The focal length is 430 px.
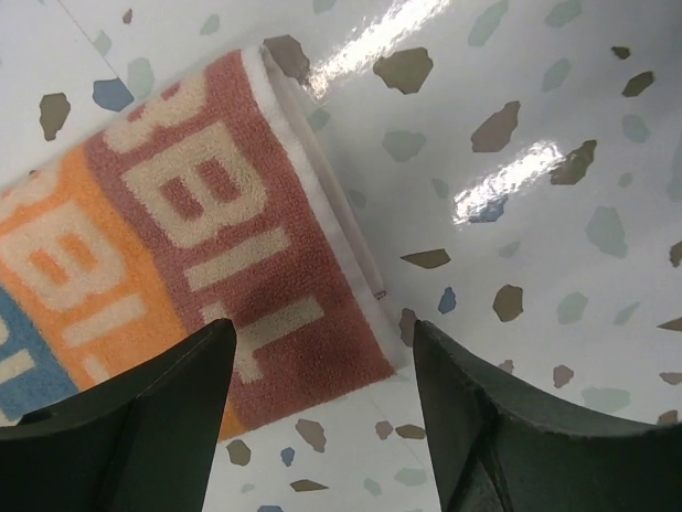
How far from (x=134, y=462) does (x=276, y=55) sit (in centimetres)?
13.1

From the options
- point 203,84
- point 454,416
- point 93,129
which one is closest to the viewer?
point 454,416

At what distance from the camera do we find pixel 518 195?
15.8 cm

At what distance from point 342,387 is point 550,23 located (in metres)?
0.15

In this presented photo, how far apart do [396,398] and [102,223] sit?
0.14 meters

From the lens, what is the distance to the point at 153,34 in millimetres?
152

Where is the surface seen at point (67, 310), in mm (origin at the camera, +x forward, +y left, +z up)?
(166, 106, -21)

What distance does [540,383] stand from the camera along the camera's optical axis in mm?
182

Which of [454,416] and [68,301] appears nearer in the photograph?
[454,416]

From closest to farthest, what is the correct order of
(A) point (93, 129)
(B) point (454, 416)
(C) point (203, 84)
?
(B) point (454, 416), (C) point (203, 84), (A) point (93, 129)

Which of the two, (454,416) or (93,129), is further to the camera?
(93,129)

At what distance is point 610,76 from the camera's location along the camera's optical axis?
5.58 inches

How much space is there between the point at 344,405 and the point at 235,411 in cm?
5.0

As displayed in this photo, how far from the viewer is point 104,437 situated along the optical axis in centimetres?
6.8

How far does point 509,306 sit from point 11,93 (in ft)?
0.69

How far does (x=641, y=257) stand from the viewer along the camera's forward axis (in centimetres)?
16.0

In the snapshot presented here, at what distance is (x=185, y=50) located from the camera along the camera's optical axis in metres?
0.15

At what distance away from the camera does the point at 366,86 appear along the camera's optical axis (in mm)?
150

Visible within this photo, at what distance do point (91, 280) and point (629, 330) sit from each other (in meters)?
0.21

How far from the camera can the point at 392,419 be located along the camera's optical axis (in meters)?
0.20

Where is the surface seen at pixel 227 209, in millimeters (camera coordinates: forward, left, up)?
(148, 39, 16)

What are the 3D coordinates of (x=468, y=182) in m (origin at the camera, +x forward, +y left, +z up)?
(0.158, -0.047, 0.027)

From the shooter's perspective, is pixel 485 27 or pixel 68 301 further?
pixel 68 301
